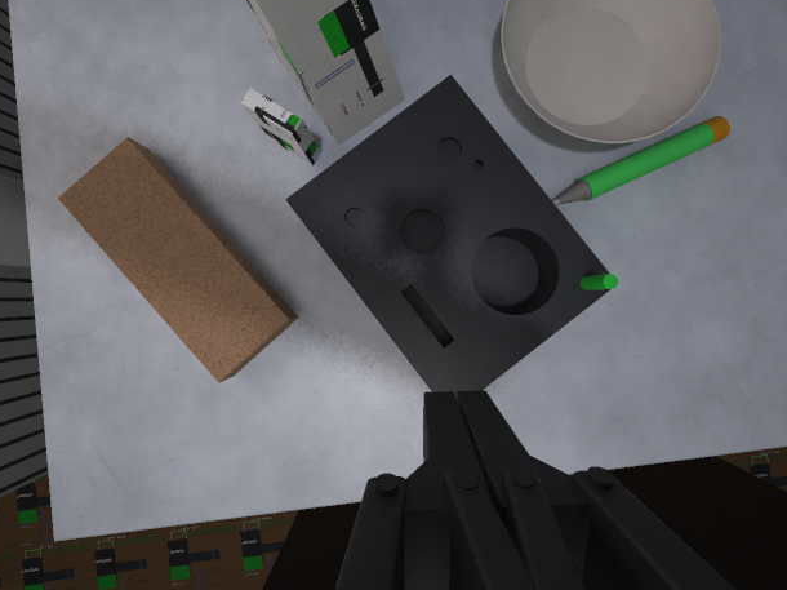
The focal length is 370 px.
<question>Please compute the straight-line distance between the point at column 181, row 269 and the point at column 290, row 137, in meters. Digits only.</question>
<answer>0.126</answer>
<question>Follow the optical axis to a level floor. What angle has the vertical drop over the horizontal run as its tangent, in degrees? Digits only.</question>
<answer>89</answer>
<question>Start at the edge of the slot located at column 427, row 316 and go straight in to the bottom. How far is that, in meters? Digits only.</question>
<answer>0.015</answer>
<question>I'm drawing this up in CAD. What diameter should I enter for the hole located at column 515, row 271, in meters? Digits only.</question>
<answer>0.054</answer>
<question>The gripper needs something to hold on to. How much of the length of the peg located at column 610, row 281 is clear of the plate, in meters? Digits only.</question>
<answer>0.025</answer>
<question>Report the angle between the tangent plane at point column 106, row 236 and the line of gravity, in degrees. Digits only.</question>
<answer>90</answer>
